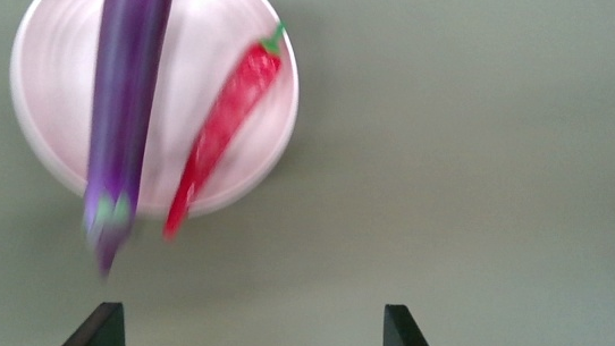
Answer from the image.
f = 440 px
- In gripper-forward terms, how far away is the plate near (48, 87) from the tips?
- roughly 15.8 cm
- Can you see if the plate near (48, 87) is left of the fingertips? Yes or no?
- yes
